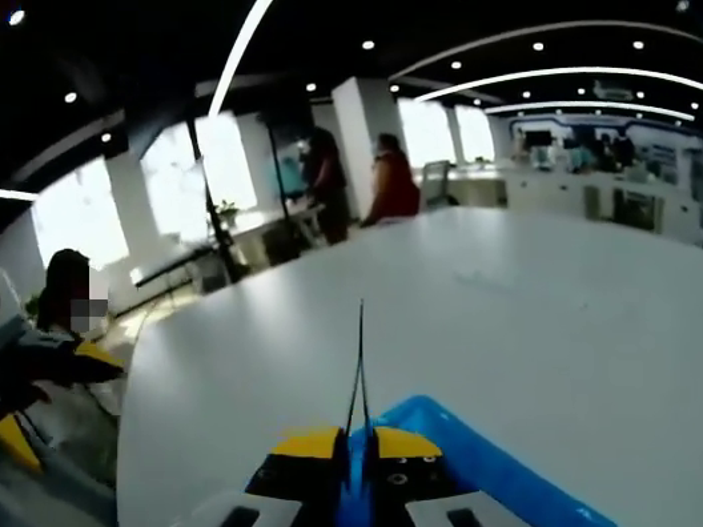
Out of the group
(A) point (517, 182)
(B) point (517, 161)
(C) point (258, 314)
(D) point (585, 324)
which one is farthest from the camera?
(B) point (517, 161)

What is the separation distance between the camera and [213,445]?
0.713 feet

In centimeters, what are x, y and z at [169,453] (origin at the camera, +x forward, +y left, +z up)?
(20.3, 19.7, -19.7)

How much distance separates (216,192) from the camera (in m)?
3.747

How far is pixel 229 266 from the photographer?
0.901 metres

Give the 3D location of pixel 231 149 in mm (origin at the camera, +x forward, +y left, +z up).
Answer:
(3741, 1801, 1743)

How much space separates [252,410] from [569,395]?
1.069 feet

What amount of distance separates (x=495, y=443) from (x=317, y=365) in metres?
0.222

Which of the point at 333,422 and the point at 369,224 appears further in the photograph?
the point at 369,224

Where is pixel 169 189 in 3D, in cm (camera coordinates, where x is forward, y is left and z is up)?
(332.5, 257.0, 110.3)

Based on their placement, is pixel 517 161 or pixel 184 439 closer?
pixel 184 439

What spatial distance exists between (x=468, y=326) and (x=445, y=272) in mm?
188

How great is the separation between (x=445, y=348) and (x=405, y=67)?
4.380 metres

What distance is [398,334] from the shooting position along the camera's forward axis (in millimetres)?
354

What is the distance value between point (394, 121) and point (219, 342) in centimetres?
407.9

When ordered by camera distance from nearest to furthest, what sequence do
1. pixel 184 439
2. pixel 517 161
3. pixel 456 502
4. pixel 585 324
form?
1. pixel 456 502
2. pixel 184 439
3. pixel 585 324
4. pixel 517 161

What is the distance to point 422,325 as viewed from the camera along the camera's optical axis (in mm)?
363

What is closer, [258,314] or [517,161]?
[258,314]

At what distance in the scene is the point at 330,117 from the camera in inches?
169.32

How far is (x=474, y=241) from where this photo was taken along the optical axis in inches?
25.39

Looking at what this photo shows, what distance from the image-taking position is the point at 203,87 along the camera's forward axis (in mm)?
2760

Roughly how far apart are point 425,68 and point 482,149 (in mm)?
2533

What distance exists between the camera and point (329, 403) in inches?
10.23
